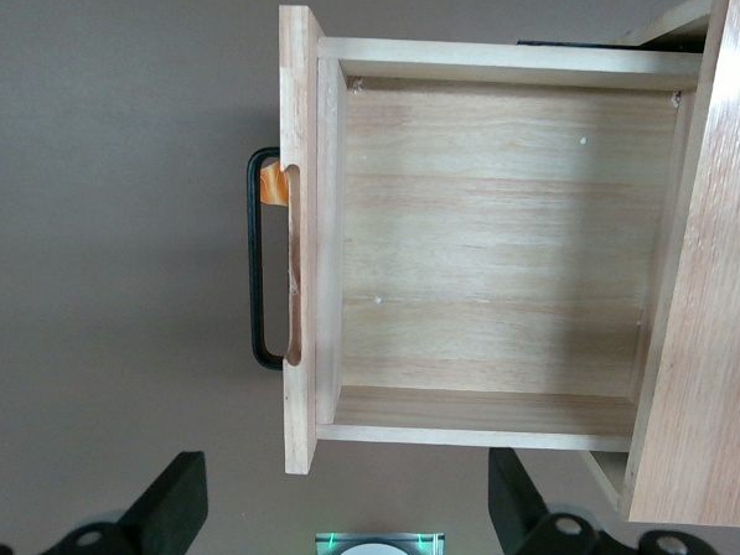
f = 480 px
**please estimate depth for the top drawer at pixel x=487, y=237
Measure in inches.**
15.6 in

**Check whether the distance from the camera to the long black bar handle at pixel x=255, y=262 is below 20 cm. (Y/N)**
N

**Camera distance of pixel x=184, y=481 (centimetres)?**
13.2 cm

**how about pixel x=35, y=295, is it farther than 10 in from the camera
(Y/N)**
Y

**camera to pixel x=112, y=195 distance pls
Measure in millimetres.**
614 mm

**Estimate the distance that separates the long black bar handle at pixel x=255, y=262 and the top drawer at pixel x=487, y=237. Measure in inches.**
7.4 in

